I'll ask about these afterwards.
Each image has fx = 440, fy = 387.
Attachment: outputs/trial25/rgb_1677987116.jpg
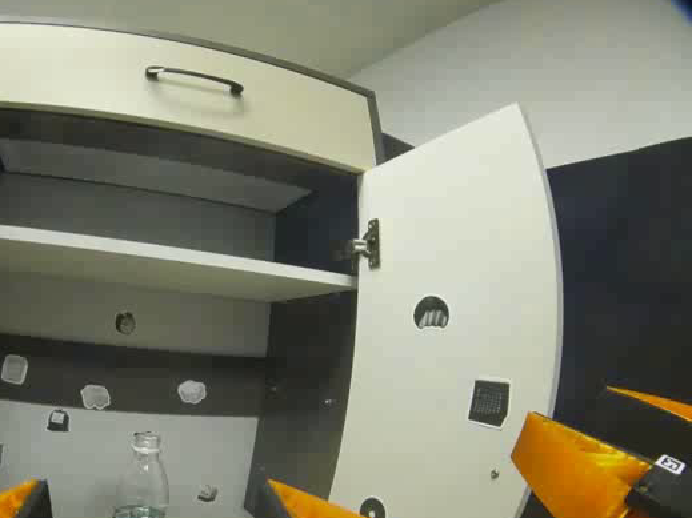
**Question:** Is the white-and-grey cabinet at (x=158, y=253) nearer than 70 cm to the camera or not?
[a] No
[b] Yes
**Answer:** b

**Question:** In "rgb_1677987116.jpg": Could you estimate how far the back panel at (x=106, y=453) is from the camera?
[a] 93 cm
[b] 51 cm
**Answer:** b

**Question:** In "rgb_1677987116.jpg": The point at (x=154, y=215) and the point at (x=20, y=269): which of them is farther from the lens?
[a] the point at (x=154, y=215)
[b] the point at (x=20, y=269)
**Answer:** a

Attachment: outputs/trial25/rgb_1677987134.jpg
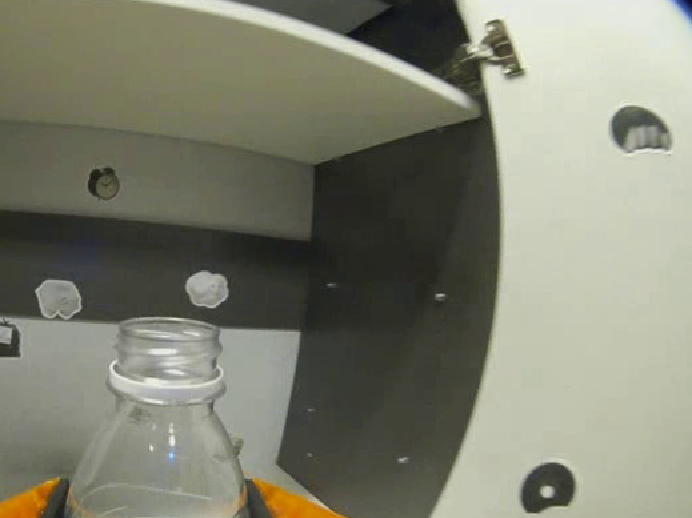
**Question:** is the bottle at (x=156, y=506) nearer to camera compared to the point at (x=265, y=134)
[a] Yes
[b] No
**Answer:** a

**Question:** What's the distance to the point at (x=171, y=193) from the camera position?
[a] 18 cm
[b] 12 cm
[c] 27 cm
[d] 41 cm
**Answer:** d

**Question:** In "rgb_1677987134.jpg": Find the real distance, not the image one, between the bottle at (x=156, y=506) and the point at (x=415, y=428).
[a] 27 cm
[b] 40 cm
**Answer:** a

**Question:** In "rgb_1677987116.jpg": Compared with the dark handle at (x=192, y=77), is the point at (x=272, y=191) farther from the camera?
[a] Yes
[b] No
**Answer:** a

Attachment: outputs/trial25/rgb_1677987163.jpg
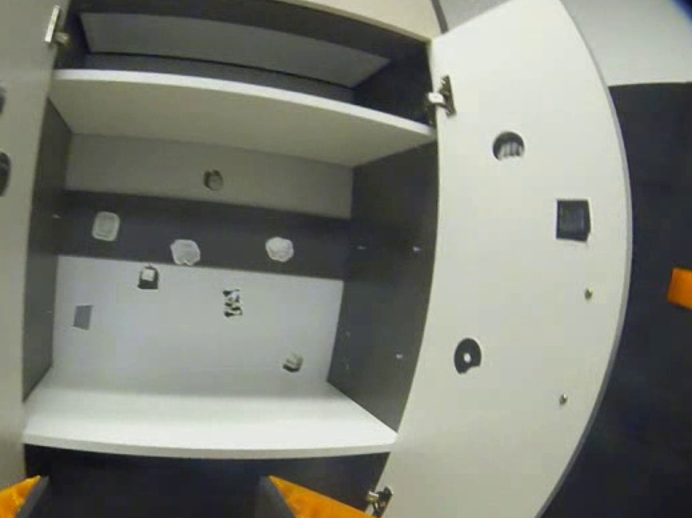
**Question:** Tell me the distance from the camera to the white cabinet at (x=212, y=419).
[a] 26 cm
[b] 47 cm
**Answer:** b

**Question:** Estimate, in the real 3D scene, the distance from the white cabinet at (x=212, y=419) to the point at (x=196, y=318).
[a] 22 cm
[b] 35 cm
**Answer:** a

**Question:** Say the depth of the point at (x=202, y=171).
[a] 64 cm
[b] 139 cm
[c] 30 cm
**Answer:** a

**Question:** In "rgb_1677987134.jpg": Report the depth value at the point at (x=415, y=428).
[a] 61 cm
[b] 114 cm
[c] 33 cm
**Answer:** c

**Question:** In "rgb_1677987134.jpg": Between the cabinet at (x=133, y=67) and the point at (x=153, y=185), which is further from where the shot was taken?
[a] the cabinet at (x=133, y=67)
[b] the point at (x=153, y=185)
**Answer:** b

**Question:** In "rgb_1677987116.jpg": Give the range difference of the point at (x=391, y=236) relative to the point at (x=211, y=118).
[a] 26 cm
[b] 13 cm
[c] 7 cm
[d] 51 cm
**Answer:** c

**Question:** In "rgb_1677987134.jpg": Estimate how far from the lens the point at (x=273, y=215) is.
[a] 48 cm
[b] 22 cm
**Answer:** a

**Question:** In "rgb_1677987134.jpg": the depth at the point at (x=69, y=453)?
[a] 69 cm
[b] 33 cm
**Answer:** b

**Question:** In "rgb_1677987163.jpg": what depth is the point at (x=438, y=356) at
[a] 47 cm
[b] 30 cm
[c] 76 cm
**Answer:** a

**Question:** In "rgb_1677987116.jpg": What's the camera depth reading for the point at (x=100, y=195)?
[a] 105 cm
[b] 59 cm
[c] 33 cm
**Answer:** b

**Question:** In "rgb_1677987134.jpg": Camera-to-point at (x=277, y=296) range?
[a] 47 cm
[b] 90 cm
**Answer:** a

